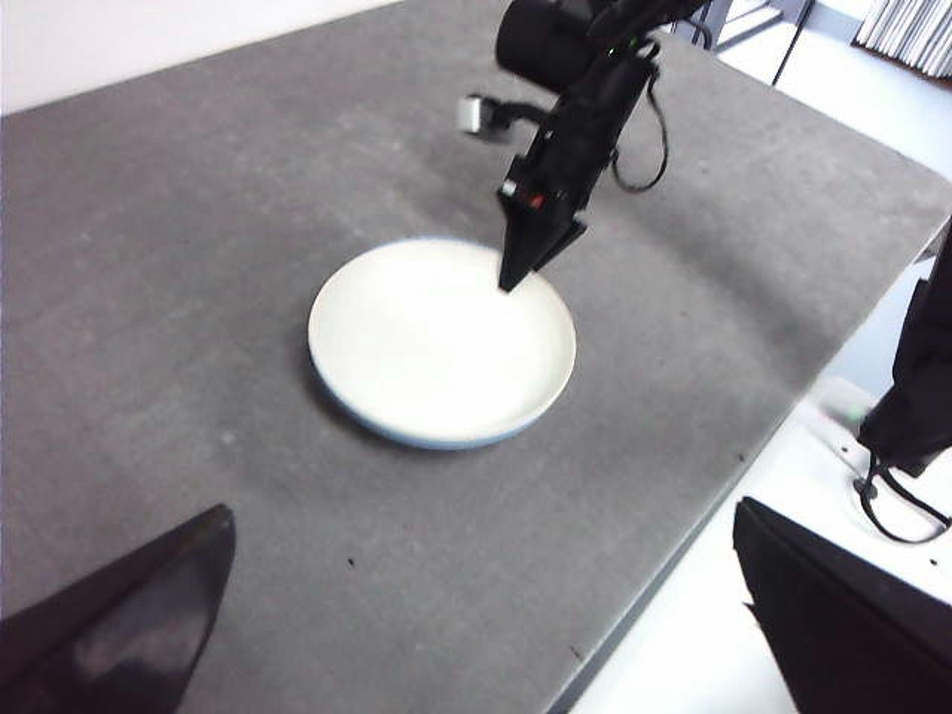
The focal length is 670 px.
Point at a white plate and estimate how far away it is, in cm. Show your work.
Position in the image: (441, 360)
Endpoints: (311, 311), (568, 375)
Span in the image = √((568 − 311)² + (375 − 311)²) = 265 px
True span ≈ 21.7 cm
Distance = focal length × true span ÷ span in the image = 670 × 21.7 ÷ 265 = 54.9 cm
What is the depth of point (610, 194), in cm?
77.3
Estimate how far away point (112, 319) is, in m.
0.562
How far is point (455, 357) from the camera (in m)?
0.573
